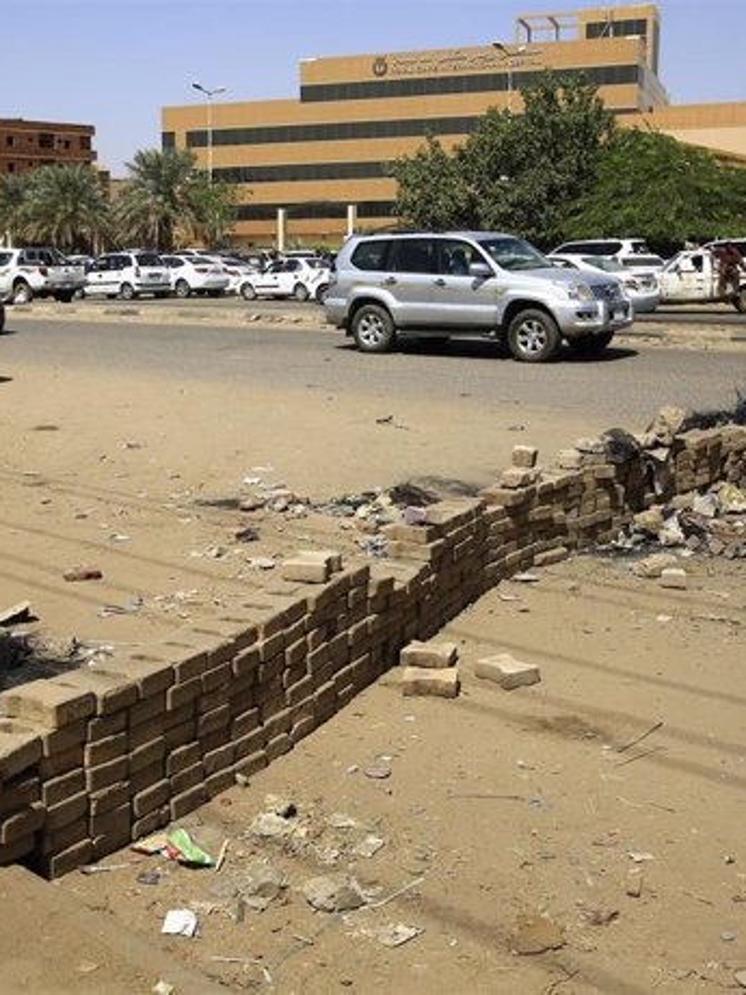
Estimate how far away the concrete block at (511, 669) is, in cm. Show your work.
Edges: (477, 659), (538, 683)
True size ≈ 31.8 cm
Size in the image = √((538 - 477)² + (683 - 659)²) = 66 px
Focal length ≈ 1210 px
Distance from the camera = focal length × true size / size in the image = 1210 × 31.8 / 66 = 583.0 cm
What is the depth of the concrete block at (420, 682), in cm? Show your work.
Edges: (389, 682), (461, 682)
True size ≈ 34.3 cm
Size in the image = 461 - 389 = 72 px
Distance from the camera = focal length × true size / size in the image = 1210 × 34.3 / 72 = 576.4 cm
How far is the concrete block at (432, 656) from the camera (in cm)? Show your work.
Edges: (399, 654), (458, 654)
True size ≈ 28.8 cm
Size in the image = 458 - 399 = 59 px
Distance from the camera = focal length × true size / size in the image = 1210 × 28.8 / 59 = 590.6 cm
